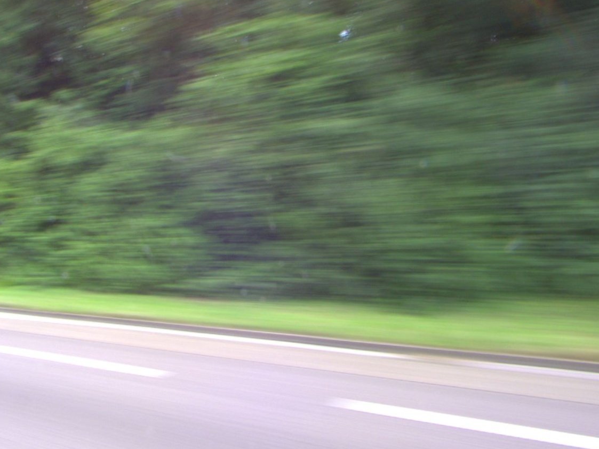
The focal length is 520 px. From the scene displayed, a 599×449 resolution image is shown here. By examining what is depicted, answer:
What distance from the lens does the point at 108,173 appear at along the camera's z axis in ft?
47.1

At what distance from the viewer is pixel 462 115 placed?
12087 millimetres

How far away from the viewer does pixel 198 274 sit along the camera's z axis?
12146mm

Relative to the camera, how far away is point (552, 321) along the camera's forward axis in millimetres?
8875

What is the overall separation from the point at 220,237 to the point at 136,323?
328cm

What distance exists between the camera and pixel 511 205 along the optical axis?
405 inches

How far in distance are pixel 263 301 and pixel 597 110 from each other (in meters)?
7.68

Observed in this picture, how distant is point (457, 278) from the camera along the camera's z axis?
391 inches

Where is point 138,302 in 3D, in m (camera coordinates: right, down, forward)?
(-3.67, 1.72, 11.53)

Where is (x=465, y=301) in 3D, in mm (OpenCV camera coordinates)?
(2964, 1349, 10000)

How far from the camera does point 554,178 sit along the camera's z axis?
404 inches

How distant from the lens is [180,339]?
8.21 m

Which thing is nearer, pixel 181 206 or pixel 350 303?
pixel 350 303

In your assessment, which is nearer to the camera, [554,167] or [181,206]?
[554,167]

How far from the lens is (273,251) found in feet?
37.2

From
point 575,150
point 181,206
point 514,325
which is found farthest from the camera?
point 181,206

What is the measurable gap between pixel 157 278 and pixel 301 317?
4.70m

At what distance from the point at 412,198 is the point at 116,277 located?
7.51 metres

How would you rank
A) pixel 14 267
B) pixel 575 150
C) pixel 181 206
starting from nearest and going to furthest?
pixel 575 150, pixel 181 206, pixel 14 267

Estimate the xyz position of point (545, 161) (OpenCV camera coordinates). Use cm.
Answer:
(438, -109, 1025)

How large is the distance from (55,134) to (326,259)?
368 inches

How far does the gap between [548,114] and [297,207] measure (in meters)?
5.49

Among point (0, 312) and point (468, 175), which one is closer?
point (468, 175)
